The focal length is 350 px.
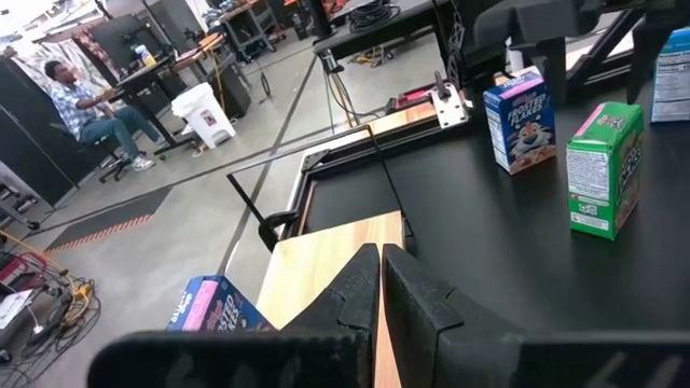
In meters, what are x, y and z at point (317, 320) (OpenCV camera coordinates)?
(-0.005, 0.022, 0.061)

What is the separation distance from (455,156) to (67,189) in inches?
214.74

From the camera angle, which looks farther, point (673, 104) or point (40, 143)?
point (40, 143)

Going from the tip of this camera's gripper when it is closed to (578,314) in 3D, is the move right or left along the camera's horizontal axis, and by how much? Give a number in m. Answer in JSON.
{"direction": "right", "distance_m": 0.207}

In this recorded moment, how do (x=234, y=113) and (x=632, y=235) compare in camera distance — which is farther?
(x=234, y=113)

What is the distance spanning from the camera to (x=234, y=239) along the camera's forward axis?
2264 mm

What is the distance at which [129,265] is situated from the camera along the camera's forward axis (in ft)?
8.42

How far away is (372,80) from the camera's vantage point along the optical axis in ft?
11.45

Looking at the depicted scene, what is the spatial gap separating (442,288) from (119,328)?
2.51 meters

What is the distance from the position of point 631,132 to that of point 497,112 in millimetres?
155

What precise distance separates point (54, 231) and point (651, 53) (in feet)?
16.47

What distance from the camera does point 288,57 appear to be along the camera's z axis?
5470 mm

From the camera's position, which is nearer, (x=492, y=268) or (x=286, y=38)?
(x=492, y=268)

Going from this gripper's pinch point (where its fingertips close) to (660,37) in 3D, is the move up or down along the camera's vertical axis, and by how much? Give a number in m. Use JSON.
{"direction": "up", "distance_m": 0.135}

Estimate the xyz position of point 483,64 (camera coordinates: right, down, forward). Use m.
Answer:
(0.217, -0.213, 0.557)

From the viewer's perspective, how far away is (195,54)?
386.5cm

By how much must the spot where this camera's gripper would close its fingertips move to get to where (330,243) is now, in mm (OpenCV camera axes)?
(-34, 44, 373)

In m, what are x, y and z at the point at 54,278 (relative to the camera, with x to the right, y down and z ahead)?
(-2.283, 0.633, 2.683)

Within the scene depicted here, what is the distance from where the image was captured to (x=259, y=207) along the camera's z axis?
2.49m

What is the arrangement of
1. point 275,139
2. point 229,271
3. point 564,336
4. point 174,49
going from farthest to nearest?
point 174,49 > point 275,139 > point 229,271 > point 564,336

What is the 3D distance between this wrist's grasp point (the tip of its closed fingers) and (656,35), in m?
0.29

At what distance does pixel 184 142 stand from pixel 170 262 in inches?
84.97

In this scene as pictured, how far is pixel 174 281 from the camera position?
7.159 feet

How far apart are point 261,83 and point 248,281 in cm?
377.2

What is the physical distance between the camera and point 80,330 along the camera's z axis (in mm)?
2181

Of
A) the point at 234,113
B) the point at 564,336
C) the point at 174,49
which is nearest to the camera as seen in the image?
the point at 564,336

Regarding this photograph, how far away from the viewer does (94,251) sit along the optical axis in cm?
302.4
